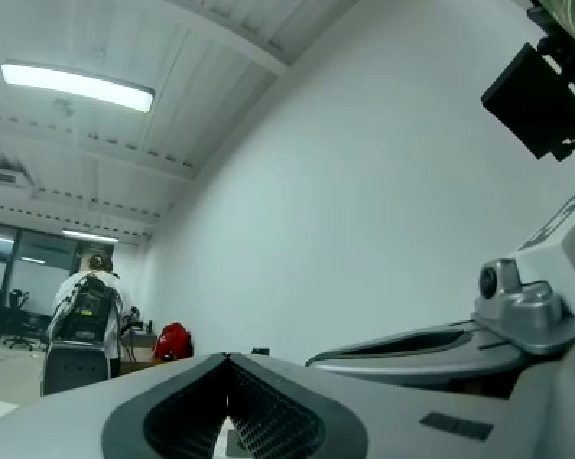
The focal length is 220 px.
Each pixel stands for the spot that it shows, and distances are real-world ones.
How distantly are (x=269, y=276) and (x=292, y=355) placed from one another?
43.4 centimetres

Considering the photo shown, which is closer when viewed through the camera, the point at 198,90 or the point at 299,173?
the point at 299,173

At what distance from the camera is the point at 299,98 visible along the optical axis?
1416 mm

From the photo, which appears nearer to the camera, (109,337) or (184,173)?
(109,337)

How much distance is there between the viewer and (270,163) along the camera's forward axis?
4.799ft

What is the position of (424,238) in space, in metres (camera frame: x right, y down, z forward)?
(0.481, 0.025, 0.752)

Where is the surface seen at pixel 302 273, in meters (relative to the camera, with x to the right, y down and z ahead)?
(0.076, 0.209, 1.052)

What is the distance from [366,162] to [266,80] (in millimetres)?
1281

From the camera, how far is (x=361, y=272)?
2.854 ft

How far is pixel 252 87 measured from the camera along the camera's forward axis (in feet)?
5.605

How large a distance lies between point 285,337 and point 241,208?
935mm

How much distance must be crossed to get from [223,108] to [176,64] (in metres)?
0.563

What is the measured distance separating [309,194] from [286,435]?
113.1 centimetres

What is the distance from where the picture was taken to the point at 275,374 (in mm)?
81

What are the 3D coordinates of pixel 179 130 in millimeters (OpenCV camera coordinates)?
(-1017, -1022, 1914)

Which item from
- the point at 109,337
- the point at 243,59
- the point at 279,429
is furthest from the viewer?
the point at 243,59

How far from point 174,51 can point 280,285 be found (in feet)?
6.064

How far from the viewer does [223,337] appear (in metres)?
1.293

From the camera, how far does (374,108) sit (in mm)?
998

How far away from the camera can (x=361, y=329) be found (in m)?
0.793

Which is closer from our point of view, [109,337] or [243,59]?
[109,337]

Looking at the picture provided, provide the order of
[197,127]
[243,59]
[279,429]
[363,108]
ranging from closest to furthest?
1. [279,429]
2. [363,108]
3. [243,59]
4. [197,127]

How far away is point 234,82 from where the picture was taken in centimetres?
164.6
